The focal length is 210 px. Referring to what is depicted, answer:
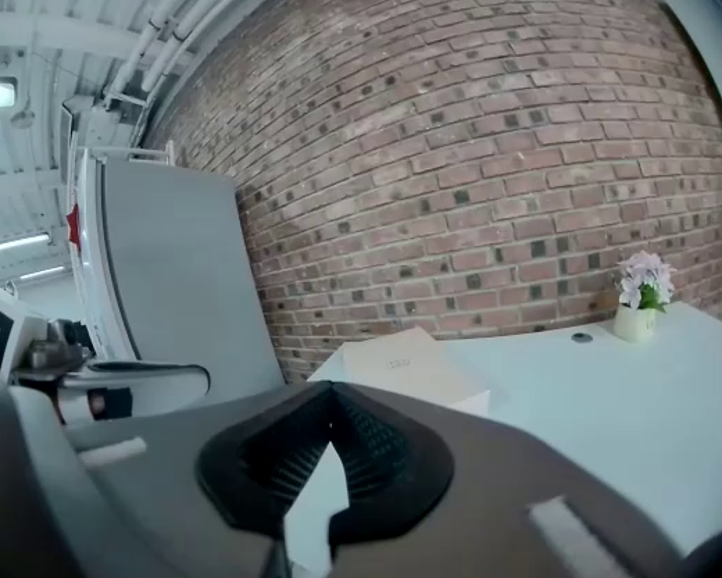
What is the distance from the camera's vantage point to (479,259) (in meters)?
0.544

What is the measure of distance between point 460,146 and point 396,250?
345mm

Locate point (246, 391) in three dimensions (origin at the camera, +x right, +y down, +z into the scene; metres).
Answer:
(-0.421, 0.392, 0.674)

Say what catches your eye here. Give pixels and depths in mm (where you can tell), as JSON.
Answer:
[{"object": "folder", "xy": [415, 366], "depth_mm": 427}, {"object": "grey panel", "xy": [185, 277], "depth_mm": 514}, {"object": "flowers", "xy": [644, 292]}]

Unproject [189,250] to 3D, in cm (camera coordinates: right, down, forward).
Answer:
(-54.3, -12.0, 53.0)

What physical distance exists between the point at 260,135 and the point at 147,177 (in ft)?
1.537

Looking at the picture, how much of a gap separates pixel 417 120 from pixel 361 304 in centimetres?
59.4

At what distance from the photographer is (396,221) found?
59.9cm

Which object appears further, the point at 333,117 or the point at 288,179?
the point at 288,179

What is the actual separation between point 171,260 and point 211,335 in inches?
10.88

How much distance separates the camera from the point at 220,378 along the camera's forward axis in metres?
0.587

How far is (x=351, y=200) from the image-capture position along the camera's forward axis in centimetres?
62.6

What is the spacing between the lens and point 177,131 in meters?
0.865

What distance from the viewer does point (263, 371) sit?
76.3 cm

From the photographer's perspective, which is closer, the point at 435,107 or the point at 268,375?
the point at 435,107

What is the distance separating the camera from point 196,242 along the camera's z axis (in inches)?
21.75

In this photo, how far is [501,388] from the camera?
0.388 m

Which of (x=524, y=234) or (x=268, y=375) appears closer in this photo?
(x=524, y=234)
